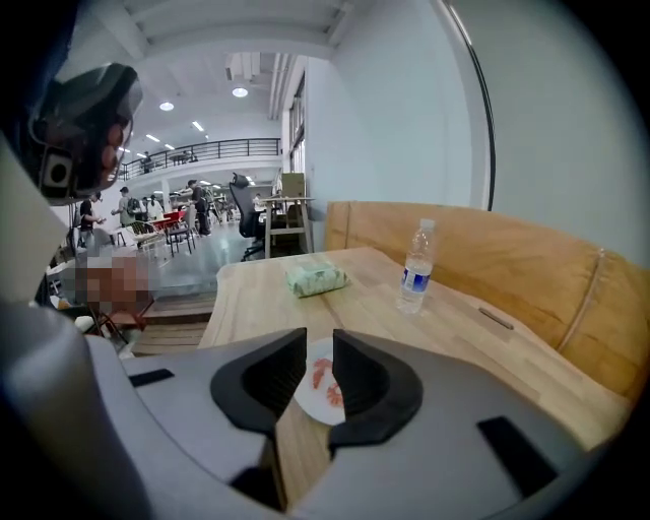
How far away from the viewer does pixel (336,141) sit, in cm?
125.2
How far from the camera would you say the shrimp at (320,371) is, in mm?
216
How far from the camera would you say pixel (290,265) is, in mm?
639
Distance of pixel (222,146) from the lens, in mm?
4358
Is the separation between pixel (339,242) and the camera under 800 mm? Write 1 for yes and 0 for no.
0
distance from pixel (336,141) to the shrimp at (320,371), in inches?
64.8
